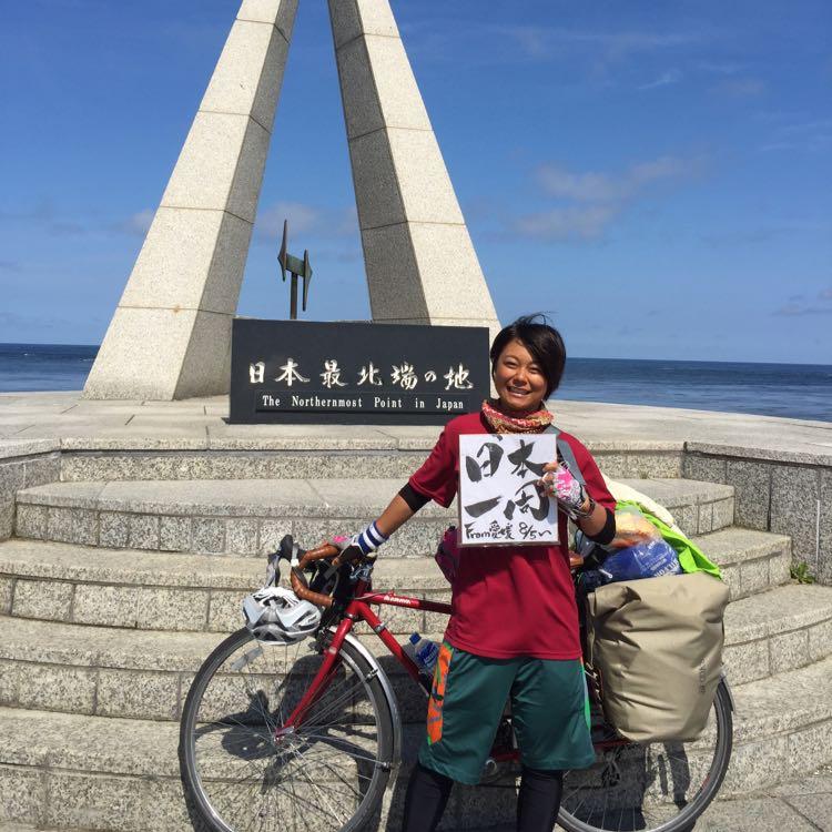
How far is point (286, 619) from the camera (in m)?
2.49
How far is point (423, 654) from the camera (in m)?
2.75
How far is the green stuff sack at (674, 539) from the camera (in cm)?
281.4
